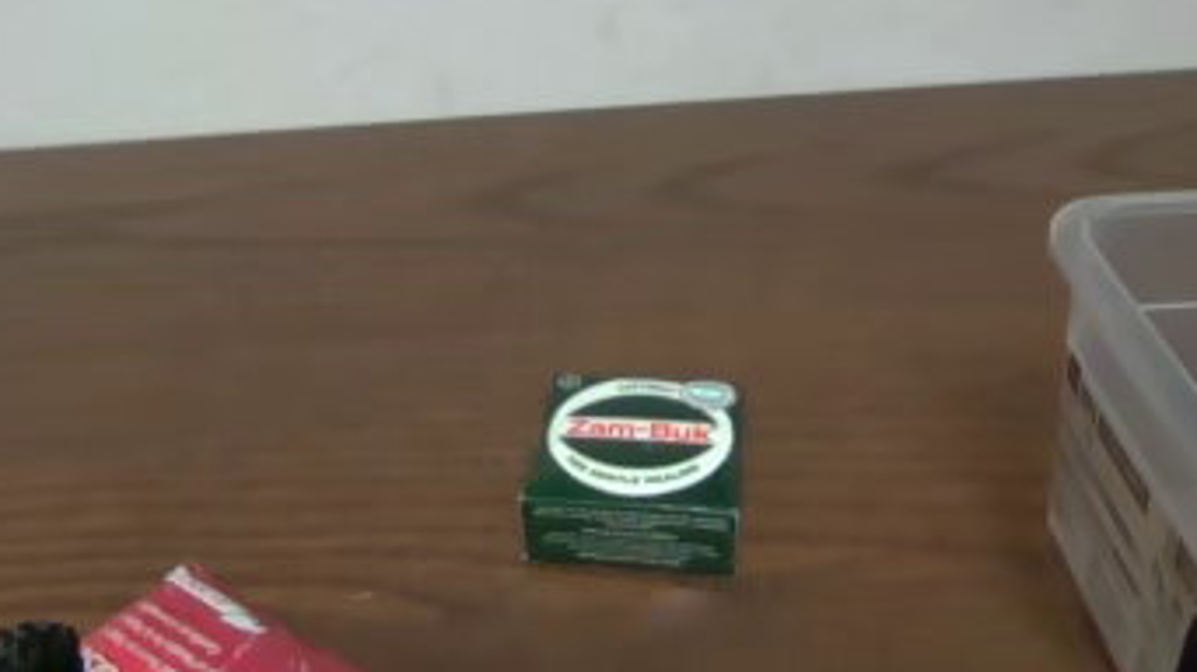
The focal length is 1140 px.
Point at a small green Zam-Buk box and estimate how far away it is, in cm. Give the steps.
Pixel: (631, 502)
Edge pixels: (535, 468), (741, 479)
Apparent size = √((741 − 535)² + (479 − 468)²) = 206 px
Actual size ≈ 5.9 cm
Depth = focal length × actual size ÷ apparent size = 1140 × 5.9 ÷ 206 = 32.7 cm
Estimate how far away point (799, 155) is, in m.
0.558
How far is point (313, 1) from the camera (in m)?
0.581
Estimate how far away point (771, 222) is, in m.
0.505
